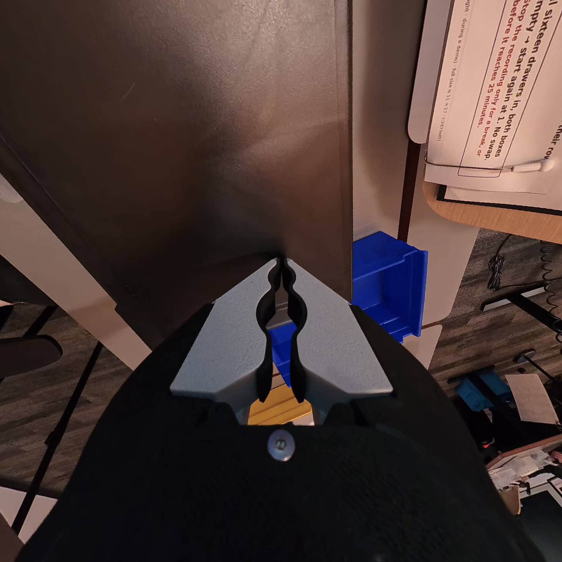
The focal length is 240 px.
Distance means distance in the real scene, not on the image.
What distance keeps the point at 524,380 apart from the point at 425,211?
10.512 feet

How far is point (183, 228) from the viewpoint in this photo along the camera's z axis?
0.128m

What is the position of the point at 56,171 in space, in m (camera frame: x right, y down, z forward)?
(-0.097, -0.047, 0.102)

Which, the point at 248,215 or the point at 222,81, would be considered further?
the point at 248,215

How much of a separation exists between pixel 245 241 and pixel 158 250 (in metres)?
0.049

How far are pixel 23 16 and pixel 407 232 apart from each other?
0.478 metres

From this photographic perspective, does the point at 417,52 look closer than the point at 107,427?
No

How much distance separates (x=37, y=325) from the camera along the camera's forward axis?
0.804 meters

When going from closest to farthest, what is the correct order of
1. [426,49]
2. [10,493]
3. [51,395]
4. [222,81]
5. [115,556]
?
[115,556]
[222,81]
[426,49]
[51,395]
[10,493]

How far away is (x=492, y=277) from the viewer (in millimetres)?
1704

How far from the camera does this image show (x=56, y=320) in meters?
1.190

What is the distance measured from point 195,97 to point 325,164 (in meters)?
0.067

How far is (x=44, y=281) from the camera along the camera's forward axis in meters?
0.343

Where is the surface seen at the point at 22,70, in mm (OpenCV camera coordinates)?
(-91, -74, 83)

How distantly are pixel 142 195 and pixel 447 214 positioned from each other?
12.61 inches

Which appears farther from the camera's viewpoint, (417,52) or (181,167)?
(417,52)

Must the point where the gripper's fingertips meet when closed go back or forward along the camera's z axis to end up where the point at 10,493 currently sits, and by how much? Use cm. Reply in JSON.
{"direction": "forward", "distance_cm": 185.4}

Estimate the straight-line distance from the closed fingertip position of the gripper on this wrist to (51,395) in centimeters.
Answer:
213.9

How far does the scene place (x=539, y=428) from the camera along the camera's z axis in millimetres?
2288

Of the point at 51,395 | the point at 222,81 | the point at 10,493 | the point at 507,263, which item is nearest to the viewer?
the point at 222,81

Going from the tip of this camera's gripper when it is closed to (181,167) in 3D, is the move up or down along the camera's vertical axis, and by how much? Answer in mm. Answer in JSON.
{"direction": "up", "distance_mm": 39}

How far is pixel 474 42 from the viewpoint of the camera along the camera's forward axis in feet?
0.615

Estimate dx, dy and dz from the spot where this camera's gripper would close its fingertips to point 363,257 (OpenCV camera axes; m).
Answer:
(0.130, -0.023, 0.219)

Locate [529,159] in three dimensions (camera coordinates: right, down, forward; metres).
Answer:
(0.219, -0.107, 0.208)

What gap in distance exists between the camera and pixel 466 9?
0.591 ft

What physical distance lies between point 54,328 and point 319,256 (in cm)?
162.0

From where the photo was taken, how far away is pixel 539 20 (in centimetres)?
16.7
